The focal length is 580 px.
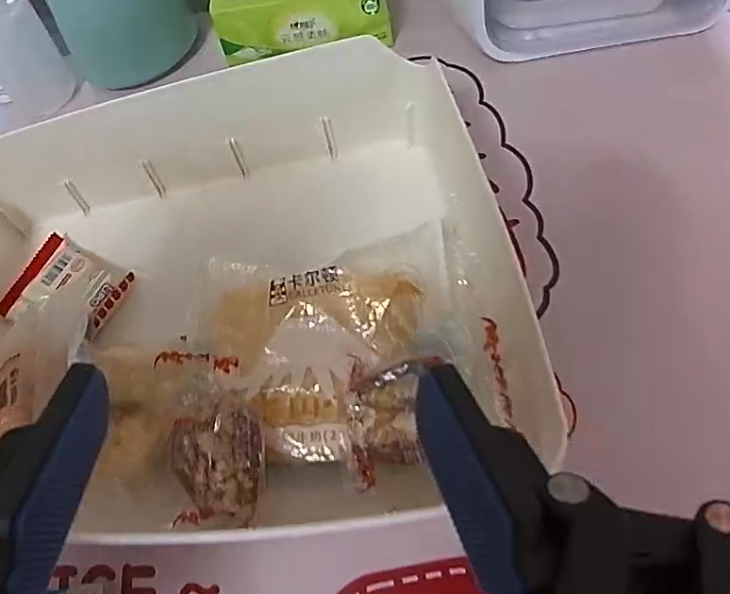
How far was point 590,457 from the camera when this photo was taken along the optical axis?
265 mm

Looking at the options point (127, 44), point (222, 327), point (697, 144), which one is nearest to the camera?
point (222, 327)

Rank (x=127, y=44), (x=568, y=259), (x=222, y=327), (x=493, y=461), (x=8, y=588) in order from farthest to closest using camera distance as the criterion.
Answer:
(x=127, y=44) > (x=568, y=259) > (x=222, y=327) > (x=493, y=461) > (x=8, y=588)

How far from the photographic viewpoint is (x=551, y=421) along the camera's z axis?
0.192m

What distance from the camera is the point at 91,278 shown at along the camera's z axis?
12.74 inches

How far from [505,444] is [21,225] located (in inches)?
14.87

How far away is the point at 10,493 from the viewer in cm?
7.1

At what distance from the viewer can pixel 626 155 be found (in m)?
0.341

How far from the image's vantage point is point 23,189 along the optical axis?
1.095 ft

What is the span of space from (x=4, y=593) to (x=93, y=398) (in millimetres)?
51

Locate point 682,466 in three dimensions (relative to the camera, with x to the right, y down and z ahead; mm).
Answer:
(164, 90, 254)

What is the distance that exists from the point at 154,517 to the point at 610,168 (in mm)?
331

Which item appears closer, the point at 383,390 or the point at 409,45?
the point at 383,390

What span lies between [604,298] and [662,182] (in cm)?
9.6

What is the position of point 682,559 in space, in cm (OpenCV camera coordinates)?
(5.1, 4.2, 7.3)

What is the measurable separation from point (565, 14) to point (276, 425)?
0.321 meters

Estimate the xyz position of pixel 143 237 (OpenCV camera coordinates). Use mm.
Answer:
(-142, -37, 350)

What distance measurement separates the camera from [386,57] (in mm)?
302

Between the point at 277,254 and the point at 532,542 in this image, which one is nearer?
the point at 532,542

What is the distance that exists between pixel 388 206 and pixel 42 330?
8.10 inches

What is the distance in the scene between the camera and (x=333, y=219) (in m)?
0.341

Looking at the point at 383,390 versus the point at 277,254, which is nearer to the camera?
the point at 383,390

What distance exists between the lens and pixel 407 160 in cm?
35.3
